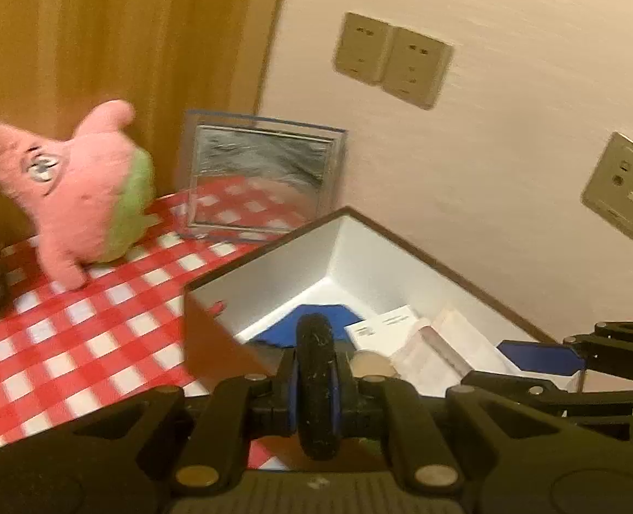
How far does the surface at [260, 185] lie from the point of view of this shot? 54.3 centimeters.
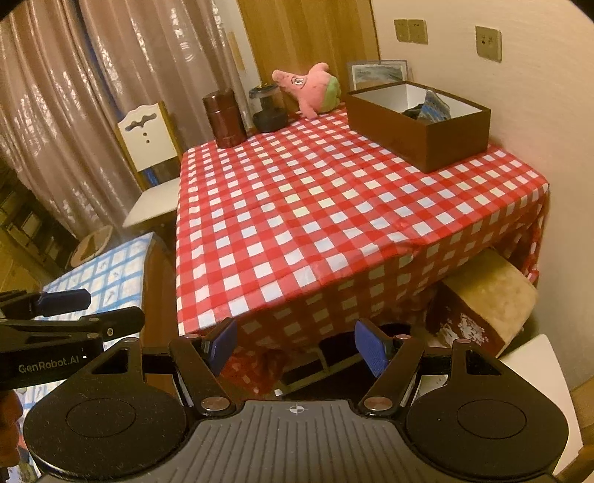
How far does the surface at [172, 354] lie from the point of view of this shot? 8.0 centimeters.
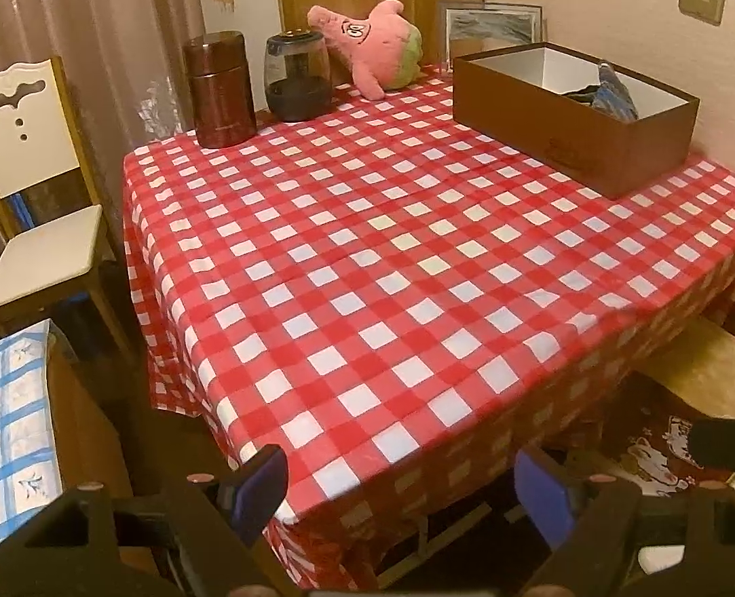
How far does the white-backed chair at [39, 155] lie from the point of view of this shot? 129.5 centimeters.
